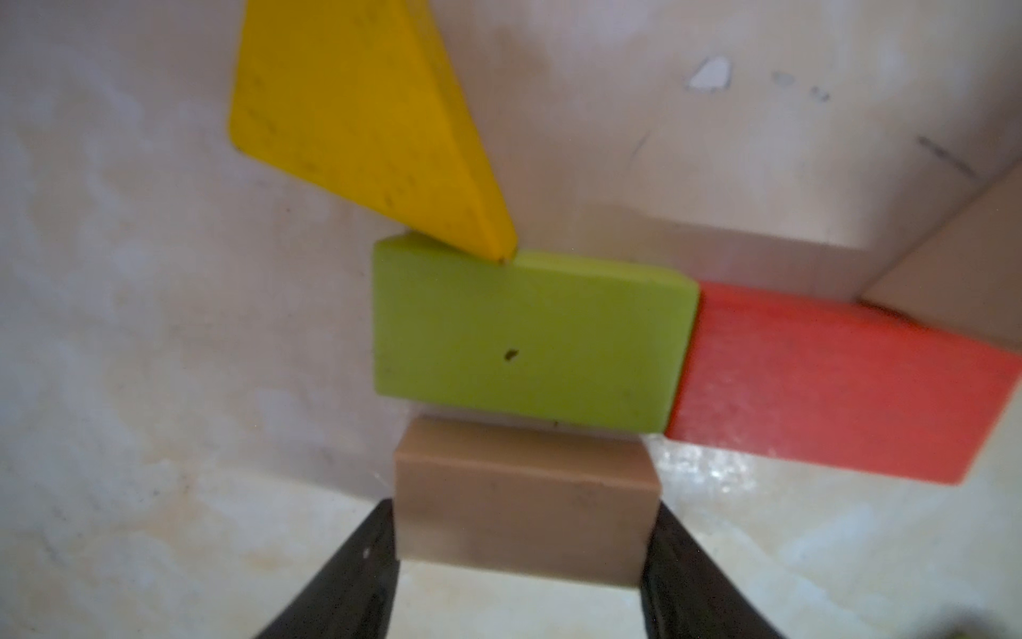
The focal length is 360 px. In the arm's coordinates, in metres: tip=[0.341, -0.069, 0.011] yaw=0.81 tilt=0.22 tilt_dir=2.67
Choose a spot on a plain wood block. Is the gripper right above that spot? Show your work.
Plain wood block: pixel (525, 487)
Going straight down, the gripper lands at: (517, 519)
Offset right in the image ≈ 0.003 m
Offset up in the image ≈ 0.018 m
Image right, in the arm's axes = (cos(yaw), sin(yaw)) = (cos(0.81), sin(0.81)) = (0.689, 0.724)
Image up, in the arm's axes = (-sin(yaw), cos(yaw)) = (-0.724, 0.689)
Move = offset right · image right + offset up · image up = 0.003 · (0.689, 0.724) + 0.018 · (-0.724, 0.689) = (-0.011, 0.015) m
Goal = tip + move = (0.341, -0.069) + (-0.011, 0.015) = (0.330, -0.054) m
Distance to move = √((-0.011)² + 0.015²) = 0.019 m
Lined up (within 0.02 m)? 0.019 < 0.02, so yes
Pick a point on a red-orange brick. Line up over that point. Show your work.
Red-orange brick: pixel (830, 382)
Going straight down, the gripper lands at: (517, 519)
Offset right in the image ≈ 0.060 m
Offset up in the image ≈ 0.045 m
Image right, in the arm's axes = (cos(yaw), sin(yaw)) = (cos(0.81), sin(0.81)) = (0.689, 0.724)
Image up, in the arm's axes = (-sin(yaw), cos(yaw)) = (-0.724, 0.689)
Move = offset right · image right + offset up · image up = 0.060 · (0.689, 0.724) + 0.045 · (-0.724, 0.689) = (0.009, 0.074) m
Goal = tip + move = (0.341, -0.069) + (0.009, 0.074) = (0.350, 0.005) m
Distance to move = √(0.009² + 0.074²) = 0.075 m
Lined up already (within 0.02 m)? 0.075 ≥ 0.02, so no
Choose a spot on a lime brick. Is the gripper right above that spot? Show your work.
Lime brick: pixel (525, 342)
Going straight down, the gripper lands at: (517, 519)
Offset right in the image ≈ 0.003 m
Offset up in the image ≈ 0.052 m
Image right, in the arm's axes = (cos(yaw), sin(yaw)) = (cos(0.81), sin(0.81)) = (0.689, 0.724)
Image up, in the arm's axes = (-sin(yaw), cos(yaw)) = (-0.724, 0.689)
Move = offset right · image right + offset up · image up = 0.003 · (0.689, 0.724) + 0.052 · (-0.724, 0.689) = (-0.036, 0.038) m
Goal = tip + move = (0.341, -0.069) + (-0.036, 0.038) = (0.305, -0.031) m
Distance to move = √((-0.036)² + 0.038²) = 0.052 m
Lined up (within 0.02 m)? 0.052 ≥ 0.02, so no
